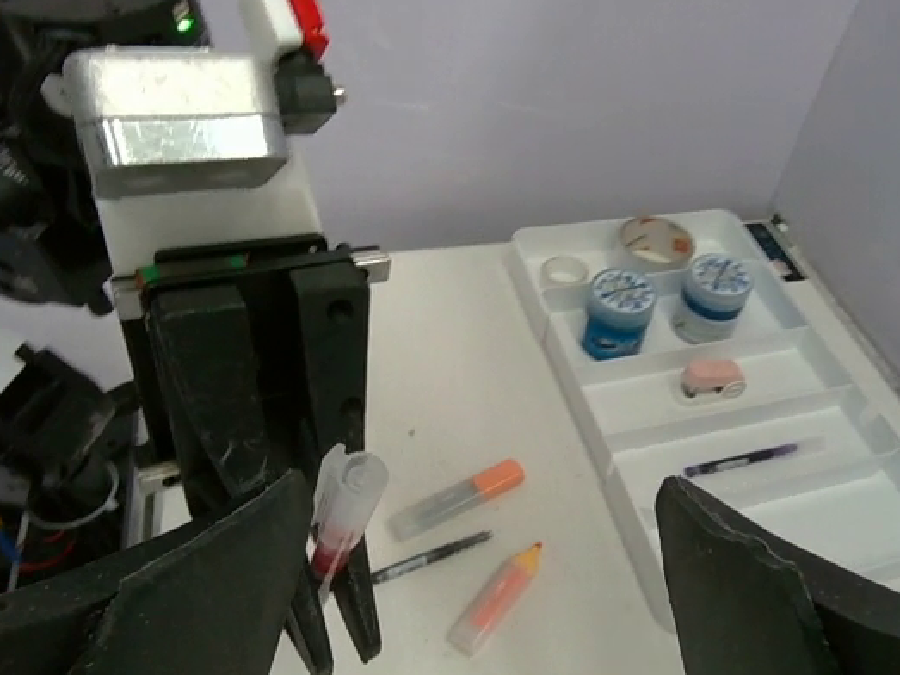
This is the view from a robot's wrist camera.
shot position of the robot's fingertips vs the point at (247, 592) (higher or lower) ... higher
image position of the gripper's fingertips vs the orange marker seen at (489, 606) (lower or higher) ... higher
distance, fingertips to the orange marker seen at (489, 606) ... 0.371 metres
